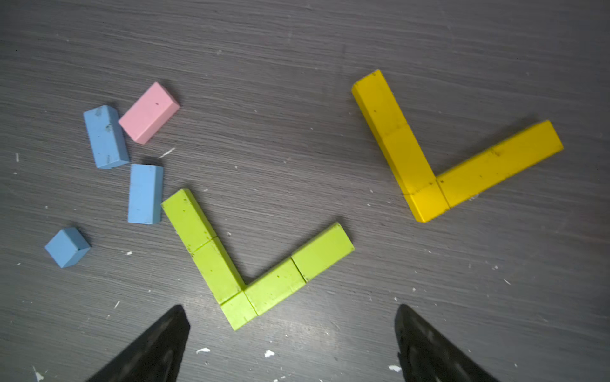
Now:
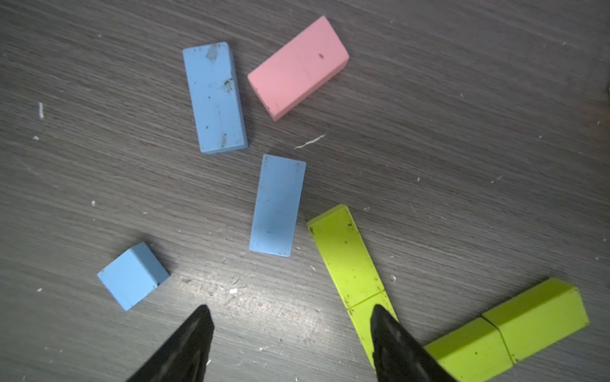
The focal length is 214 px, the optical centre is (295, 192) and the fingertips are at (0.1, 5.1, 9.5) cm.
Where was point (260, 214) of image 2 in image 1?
[132, 200]
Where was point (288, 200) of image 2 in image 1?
[148, 190]
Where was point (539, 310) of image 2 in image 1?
[316, 243]
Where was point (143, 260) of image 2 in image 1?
[71, 237]
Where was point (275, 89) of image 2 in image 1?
[133, 126]
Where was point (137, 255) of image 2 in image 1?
[67, 234]
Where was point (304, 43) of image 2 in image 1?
[147, 98]
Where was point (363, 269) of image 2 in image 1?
[196, 226]
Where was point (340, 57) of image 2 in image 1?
[168, 103]
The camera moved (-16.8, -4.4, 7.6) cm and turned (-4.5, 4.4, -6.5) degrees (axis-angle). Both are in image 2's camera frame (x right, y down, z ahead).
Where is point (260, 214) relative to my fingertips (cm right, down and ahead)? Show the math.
Match in image 1: (132, 200)
Lens distortion: small
Corrected for the turn = (132, 200) rotated by (4.5, -4.4, 6.5) degrees = (105, 162)
Parallax in x = 105 − 260 = -155 px
Pixels from centre = 105 − 295 = -190 px
Depth = (focal length × move right − pixels from centre × move ahead) ÷ parallax = (214 × (-16.8) − (-190) × 7.6) ÷ (-155) = (-3595.2 − (-1444)) ÷ (-155) = -2151.2 ÷ (-155) = 13.9 cm
Right of the camera = (x − centre x) × depth ÷ focal length = (260 − 295) × 13.9 ÷ 214 = -2.3 cm
Down from the camera = (y − centre y) × depth ÷ focal length = (214 − 192) × 13.9 ÷ 214 = 1.4 cm
Offset = (right, down, depth) − fingertips = (-2.3, 1.4, 13.9) − (0.1, 5.1, 9.5) = (-2.4, -3.7, 4.4) cm
Is that point where the fingertips would close? no
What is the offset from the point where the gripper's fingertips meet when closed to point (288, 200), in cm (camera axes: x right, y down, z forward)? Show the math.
Match in image 1: (148, 190)
Lens distortion: small
Corrected for the turn = (148, 190) rotated by (4.5, -4.4, 6.5) degrees = (124, 154)
Parallax in x = 124 − 288 = -164 px
Pixels from centre = 124 − 295 = -171 px
Depth = (focal length × move right − pixels from centre × move ahead) ÷ parallax = (214 × (-16.8) − (-171) × 7.6) ÷ (-164) = (-3595.2 − (-1299.6)) ÷ (-164) = -2295.6 ÷ (-164) = 14.0 cm
Right of the camera = (x − centre x) × depth ÷ focal length = (288 − 295) × 14.0 ÷ 214 = -0.5 cm
Down from the camera = (y − centre y) × depth ÷ focal length = (200 − 192) × 14.0 ÷ 214 = 0.5 cm
Offset = (right, down, depth) − fingertips = (-0.5, 0.5, 14.0) − (0.1, 5.1, 9.5) = (-0.6, -4.6, 4.5) cm
Is that point where the fingertips would close? no
